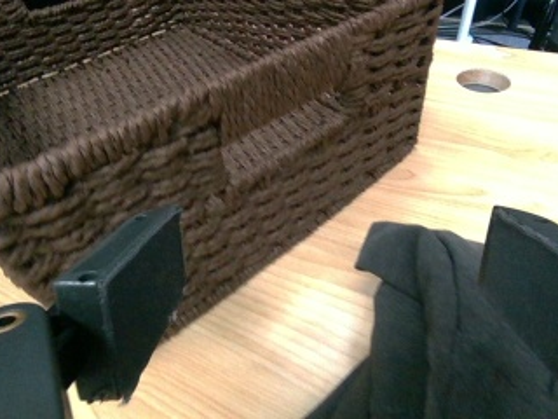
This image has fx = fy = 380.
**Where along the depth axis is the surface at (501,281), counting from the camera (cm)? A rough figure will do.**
9 cm

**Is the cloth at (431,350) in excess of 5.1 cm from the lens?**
yes

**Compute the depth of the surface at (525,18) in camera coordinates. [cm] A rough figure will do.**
174 cm

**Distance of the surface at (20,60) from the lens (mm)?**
421 mm

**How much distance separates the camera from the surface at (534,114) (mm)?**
316 mm

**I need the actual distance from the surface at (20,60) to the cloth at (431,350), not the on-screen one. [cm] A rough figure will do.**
49 cm

